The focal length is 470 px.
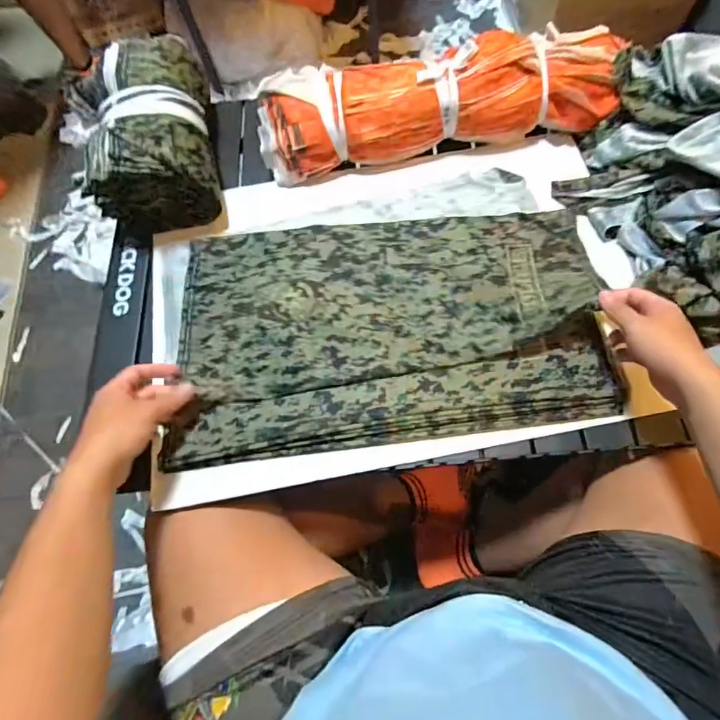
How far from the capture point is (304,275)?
601mm

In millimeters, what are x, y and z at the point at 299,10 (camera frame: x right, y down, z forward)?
(-170, -994, 1293)

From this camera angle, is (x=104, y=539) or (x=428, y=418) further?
(x=428, y=418)

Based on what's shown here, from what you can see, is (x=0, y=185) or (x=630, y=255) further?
(x=0, y=185)

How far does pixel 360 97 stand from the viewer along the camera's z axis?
0.602 m

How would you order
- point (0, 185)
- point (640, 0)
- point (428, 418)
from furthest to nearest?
point (0, 185)
point (640, 0)
point (428, 418)

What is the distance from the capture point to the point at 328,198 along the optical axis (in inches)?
25.92

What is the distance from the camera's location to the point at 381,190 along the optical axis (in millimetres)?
660

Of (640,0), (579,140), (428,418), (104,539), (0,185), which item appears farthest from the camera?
(0,185)

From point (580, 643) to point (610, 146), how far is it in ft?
1.996

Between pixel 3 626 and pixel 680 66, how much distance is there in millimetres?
902

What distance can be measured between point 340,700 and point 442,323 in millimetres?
379

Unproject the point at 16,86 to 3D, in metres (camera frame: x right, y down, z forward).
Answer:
(-0.958, -0.768, 1.334)

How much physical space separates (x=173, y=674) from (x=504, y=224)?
626 mm

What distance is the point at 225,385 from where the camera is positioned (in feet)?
1.826

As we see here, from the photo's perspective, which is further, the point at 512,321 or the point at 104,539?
the point at 512,321

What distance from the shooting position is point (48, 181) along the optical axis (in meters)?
1.292

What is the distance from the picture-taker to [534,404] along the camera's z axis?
1.686 feet

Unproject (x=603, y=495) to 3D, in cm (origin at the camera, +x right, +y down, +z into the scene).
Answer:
(29.3, 16.3, 55.3)

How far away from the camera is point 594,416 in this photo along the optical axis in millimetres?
514

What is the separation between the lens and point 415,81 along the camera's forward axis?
59.2 centimetres

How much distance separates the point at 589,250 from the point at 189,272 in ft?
1.756

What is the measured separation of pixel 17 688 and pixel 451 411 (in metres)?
0.414
